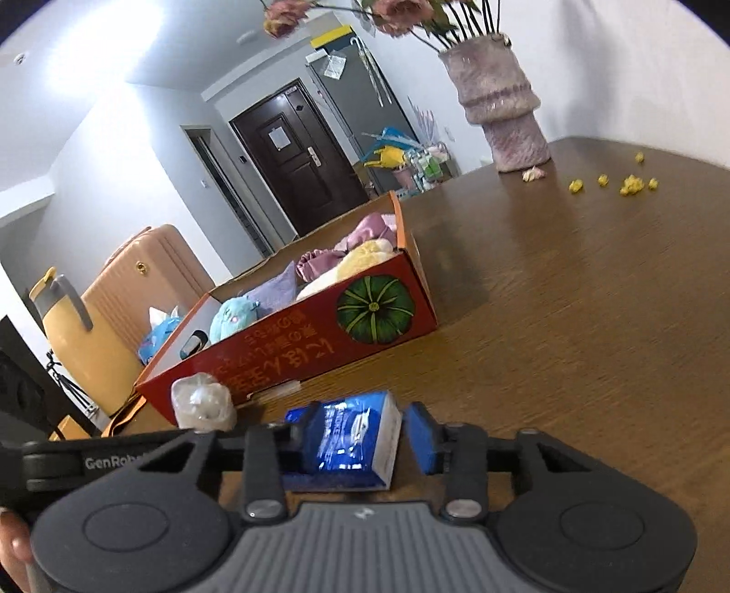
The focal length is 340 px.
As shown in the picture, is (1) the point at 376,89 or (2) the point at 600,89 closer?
(2) the point at 600,89

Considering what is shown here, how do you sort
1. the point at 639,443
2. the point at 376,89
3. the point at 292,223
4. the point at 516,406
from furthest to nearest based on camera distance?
the point at 292,223, the point at 376,89, the point at 516,406, the point at 639,443

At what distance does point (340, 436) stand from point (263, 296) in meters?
0.300

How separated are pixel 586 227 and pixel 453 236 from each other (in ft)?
0.543

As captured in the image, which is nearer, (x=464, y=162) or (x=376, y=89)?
(x=464, y=162)

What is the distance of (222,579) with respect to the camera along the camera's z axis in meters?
0.037

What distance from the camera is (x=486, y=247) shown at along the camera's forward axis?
1.080 ft

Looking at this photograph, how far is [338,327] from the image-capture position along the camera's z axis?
26.0 centimetres

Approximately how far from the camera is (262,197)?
4.189 meters

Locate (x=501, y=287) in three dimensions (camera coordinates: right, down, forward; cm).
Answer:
(11.1, -3.5, 26.4)

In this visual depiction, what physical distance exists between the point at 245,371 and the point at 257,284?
9.16 inches

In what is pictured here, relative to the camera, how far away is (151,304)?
60.8cm

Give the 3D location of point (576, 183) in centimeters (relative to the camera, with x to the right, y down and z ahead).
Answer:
(25.7, -18.0, 33.0)

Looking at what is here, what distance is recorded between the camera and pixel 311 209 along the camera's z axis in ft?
15.180

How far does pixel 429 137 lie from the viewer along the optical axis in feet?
6.934

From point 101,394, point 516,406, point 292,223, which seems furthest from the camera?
point 292,223

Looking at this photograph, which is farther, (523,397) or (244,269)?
(244,269)

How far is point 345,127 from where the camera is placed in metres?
2.655

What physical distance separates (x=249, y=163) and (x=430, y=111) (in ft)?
10.958

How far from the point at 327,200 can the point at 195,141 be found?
6.805 ft

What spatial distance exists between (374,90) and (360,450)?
10.244ft

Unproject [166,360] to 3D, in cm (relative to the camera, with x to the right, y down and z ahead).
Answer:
(-25.2, 3.8, 37.5)

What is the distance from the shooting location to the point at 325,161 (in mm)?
4291
